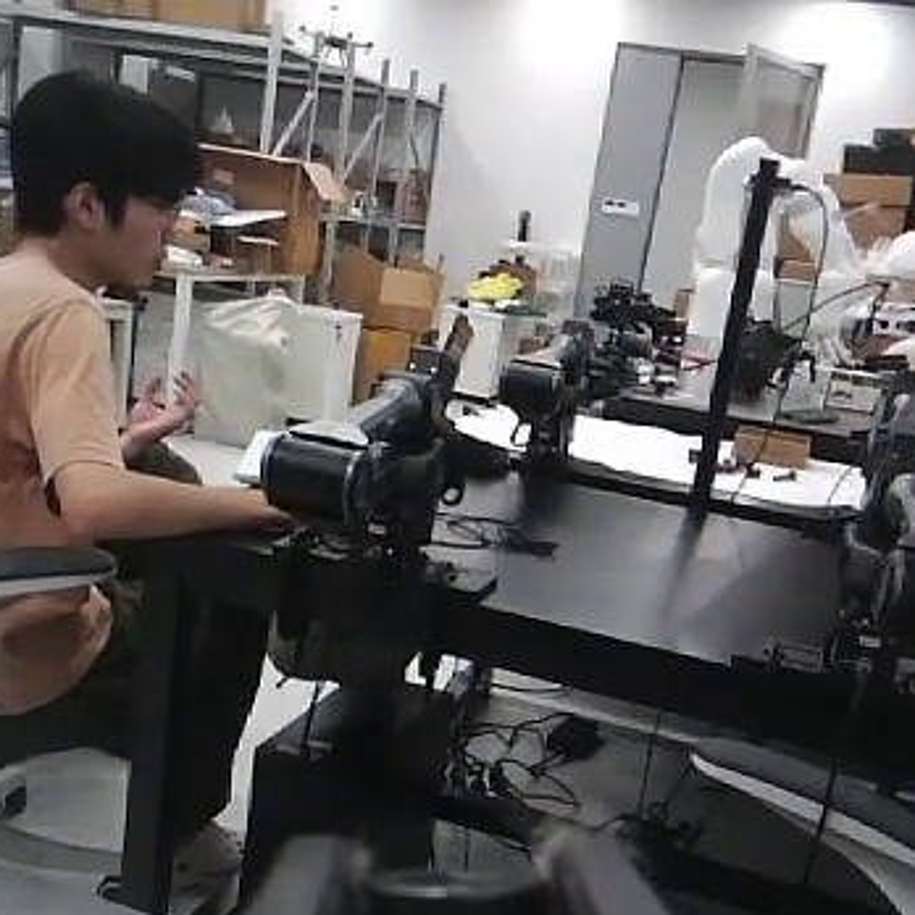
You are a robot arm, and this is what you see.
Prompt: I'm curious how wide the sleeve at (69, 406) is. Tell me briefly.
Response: In reality, the sleeve at (69, 406) is 0.103m wide.

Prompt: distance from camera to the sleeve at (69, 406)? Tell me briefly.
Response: The camera is separated from the sleeve at (69, 406) by 1.502m.

